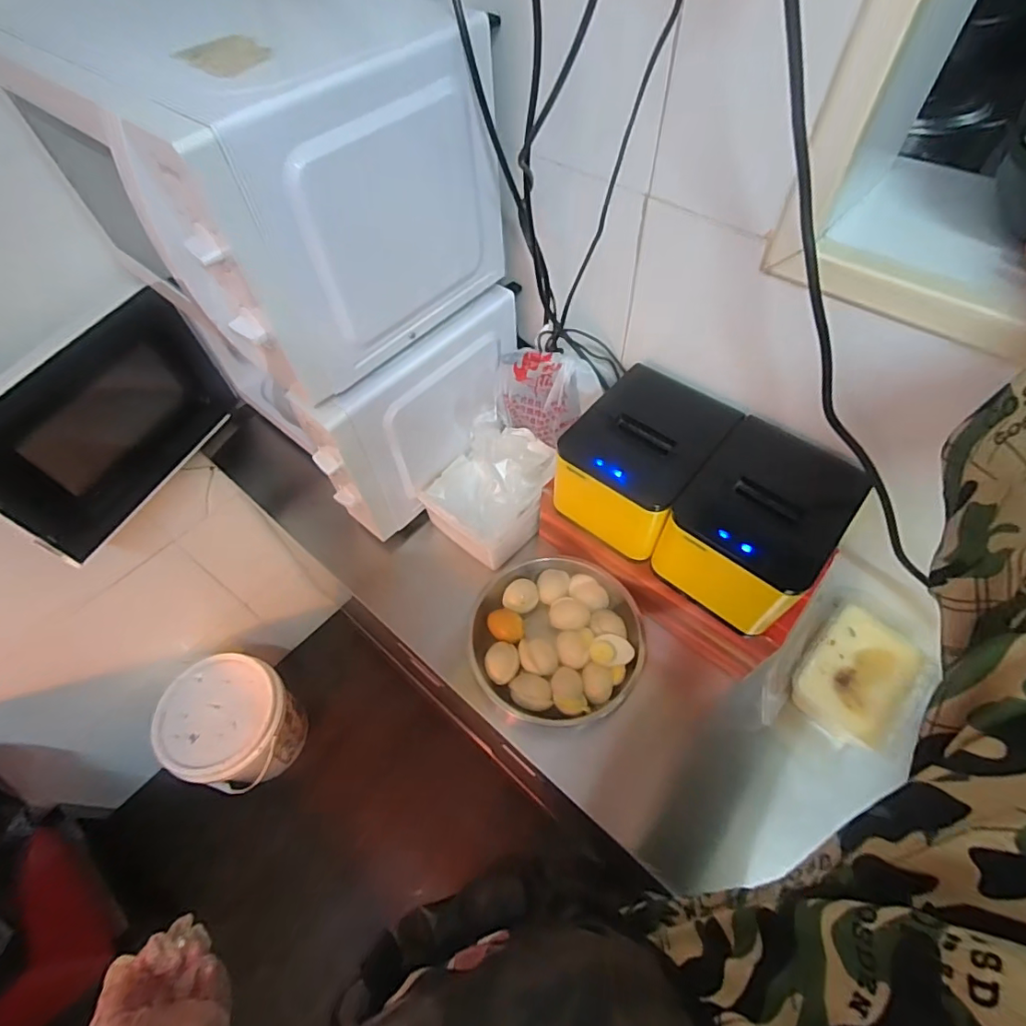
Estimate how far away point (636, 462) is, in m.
0.525
